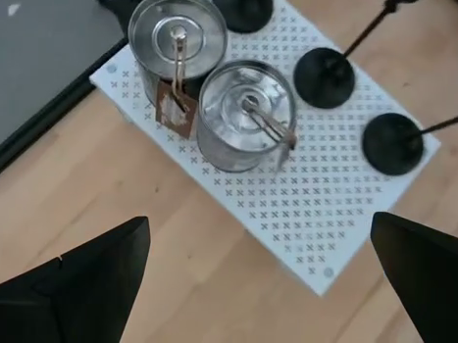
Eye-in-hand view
[request] Give me the fingertip distance to the black holder located at (244, 6).
[reply] Something like 30.1 cm.
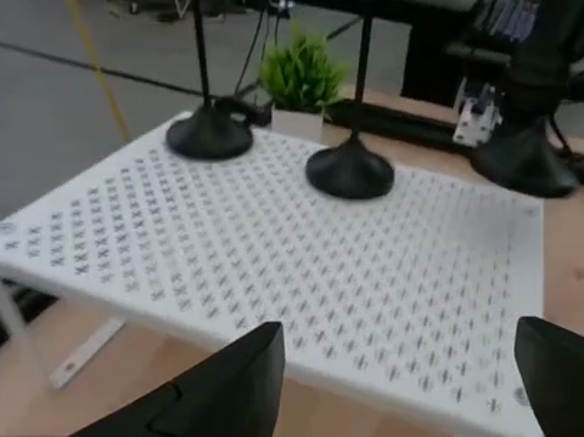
[request] Give me the fingertip distance to the black holder located at (347, 171).
[reply] Something like 24.0 cm.
